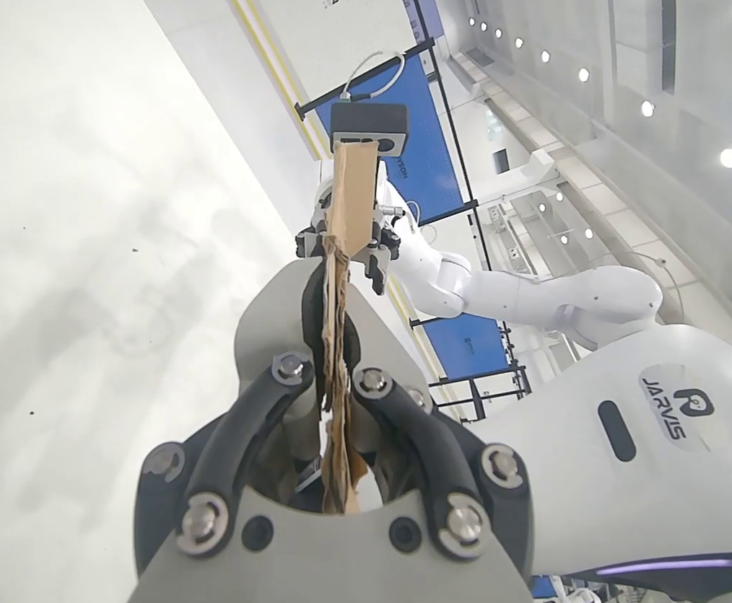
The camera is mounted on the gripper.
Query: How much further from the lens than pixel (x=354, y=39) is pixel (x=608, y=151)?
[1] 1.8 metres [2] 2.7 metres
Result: 2
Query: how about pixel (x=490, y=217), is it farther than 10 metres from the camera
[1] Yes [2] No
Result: 2
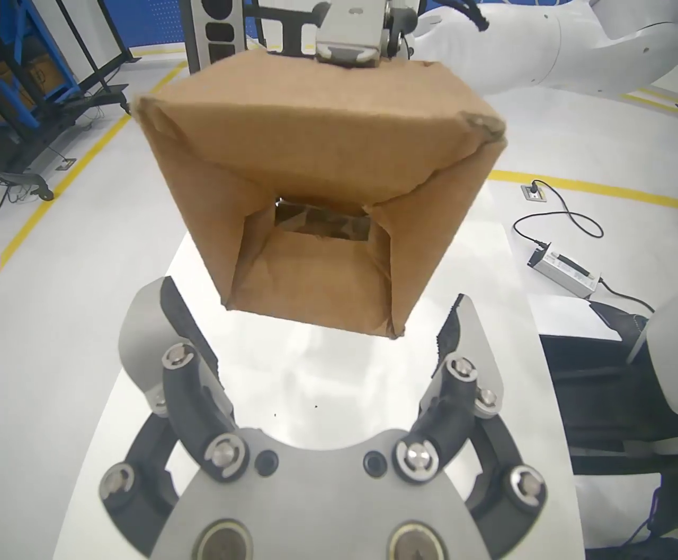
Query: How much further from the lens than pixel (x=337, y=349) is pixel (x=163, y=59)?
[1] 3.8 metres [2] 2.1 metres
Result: 2
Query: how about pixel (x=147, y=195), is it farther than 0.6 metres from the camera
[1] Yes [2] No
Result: 1
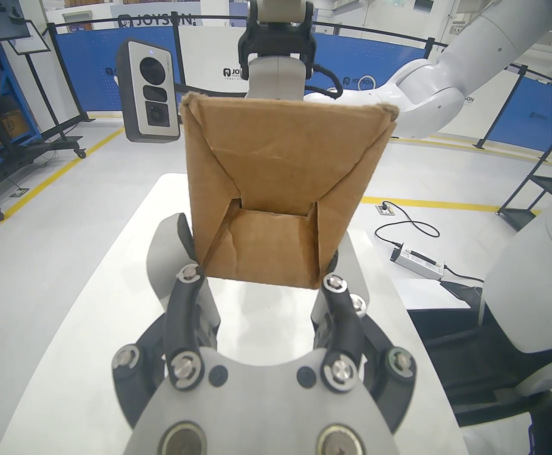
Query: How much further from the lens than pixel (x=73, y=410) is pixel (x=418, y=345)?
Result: 0.1 metres.
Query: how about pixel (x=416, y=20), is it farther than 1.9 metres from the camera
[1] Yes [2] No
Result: 1
